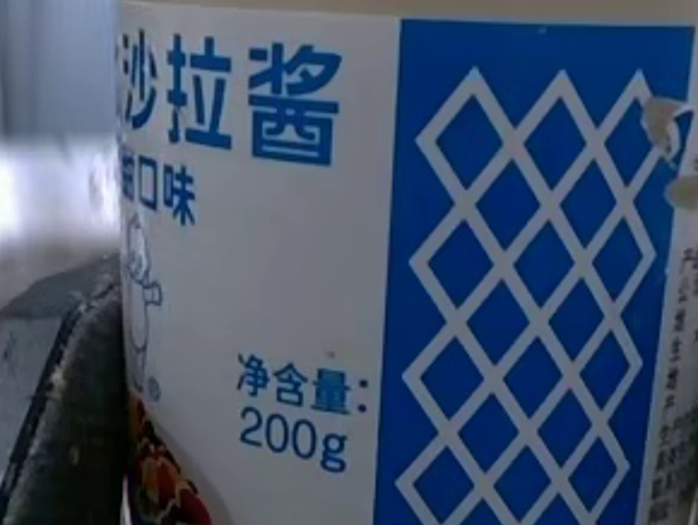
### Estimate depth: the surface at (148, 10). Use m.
About 0.069 m.

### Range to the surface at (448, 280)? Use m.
About 0.065 m.

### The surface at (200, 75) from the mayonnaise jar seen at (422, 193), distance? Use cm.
About 1.8 cm.

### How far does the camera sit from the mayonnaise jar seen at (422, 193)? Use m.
About 0.063 m.

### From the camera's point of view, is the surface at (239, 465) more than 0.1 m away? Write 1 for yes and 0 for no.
0

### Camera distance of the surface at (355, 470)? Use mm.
About 70 mm.

